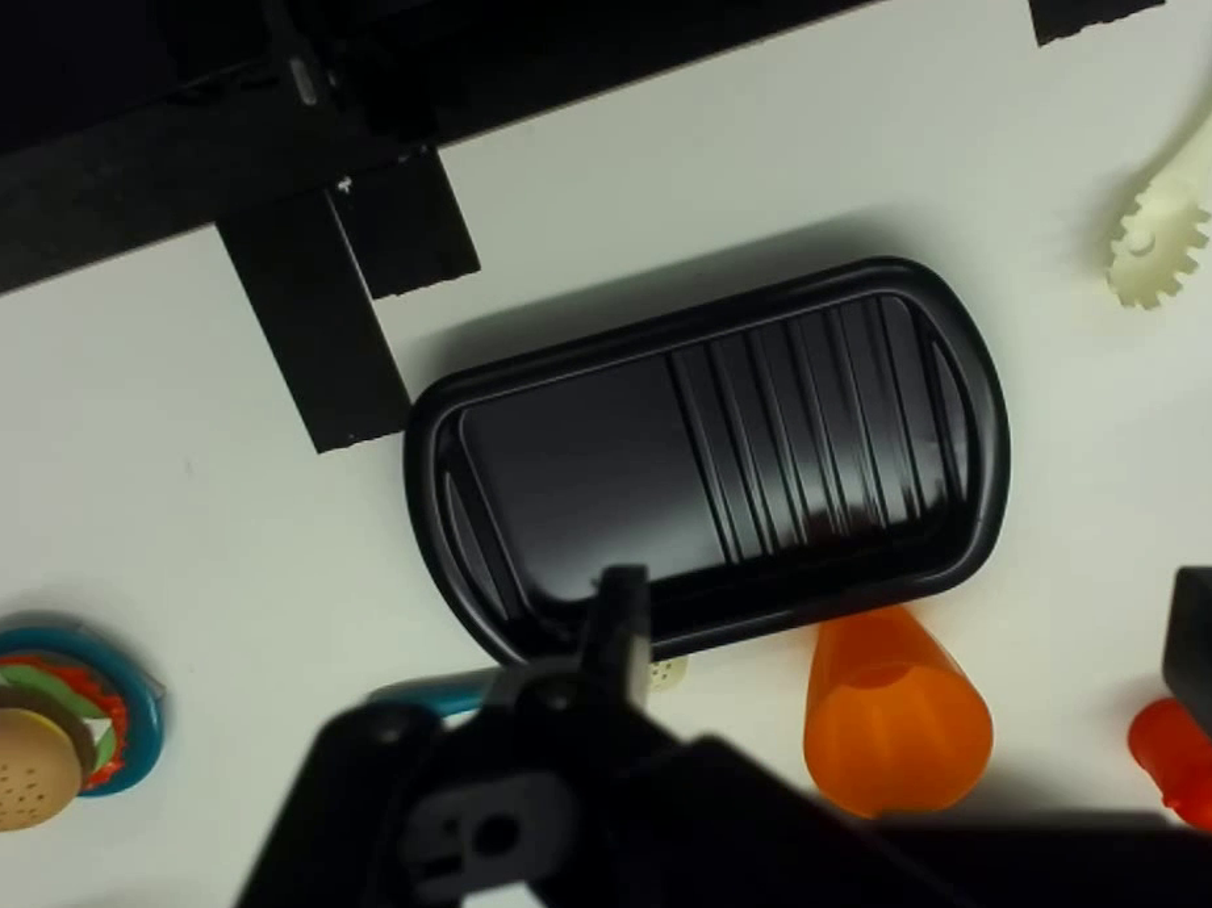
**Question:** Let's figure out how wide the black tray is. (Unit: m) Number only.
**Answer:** 0.147

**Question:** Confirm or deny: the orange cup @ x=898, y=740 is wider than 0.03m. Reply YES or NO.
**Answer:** YES.

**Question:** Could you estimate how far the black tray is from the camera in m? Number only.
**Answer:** 0.431

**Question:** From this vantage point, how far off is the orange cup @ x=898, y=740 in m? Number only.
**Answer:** 0.442

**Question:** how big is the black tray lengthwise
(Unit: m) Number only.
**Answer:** 0.256

